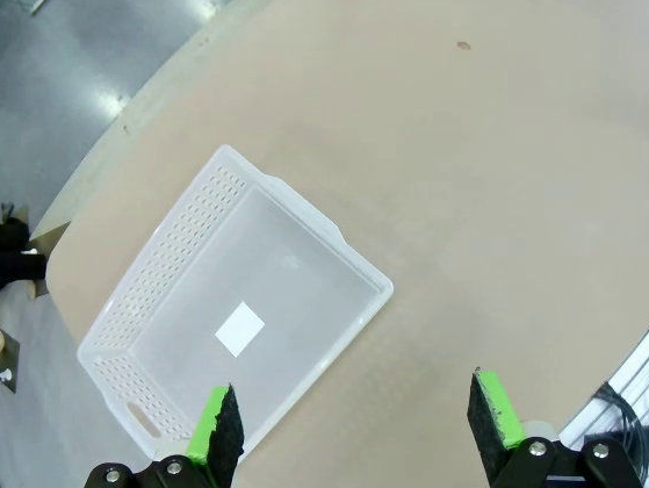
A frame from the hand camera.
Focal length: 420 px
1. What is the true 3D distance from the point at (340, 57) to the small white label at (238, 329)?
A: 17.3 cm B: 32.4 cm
B
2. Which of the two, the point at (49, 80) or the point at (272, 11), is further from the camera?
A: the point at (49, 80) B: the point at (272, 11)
A
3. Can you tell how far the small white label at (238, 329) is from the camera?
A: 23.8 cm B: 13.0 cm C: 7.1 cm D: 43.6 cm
D
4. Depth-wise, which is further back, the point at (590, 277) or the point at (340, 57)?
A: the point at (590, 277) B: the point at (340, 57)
B
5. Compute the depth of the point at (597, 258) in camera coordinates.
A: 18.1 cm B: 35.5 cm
B
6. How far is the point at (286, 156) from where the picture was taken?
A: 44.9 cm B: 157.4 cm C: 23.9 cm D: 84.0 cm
A
